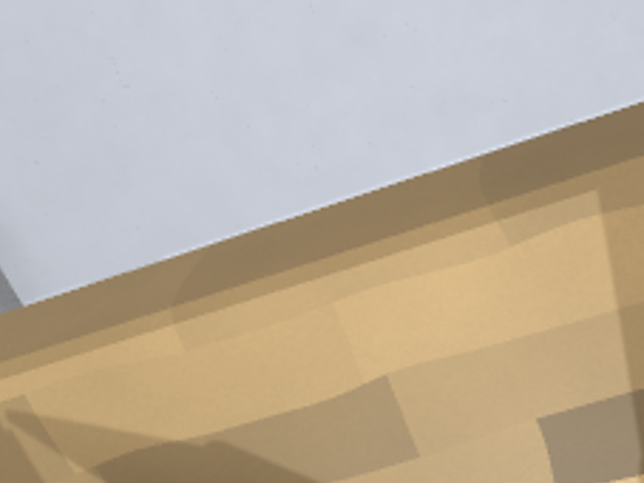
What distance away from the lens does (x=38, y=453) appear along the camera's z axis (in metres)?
0.14

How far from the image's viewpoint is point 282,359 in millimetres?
125

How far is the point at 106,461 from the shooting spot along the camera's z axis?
136 millimetres

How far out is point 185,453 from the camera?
13.4cm

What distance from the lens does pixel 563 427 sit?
0.12 m
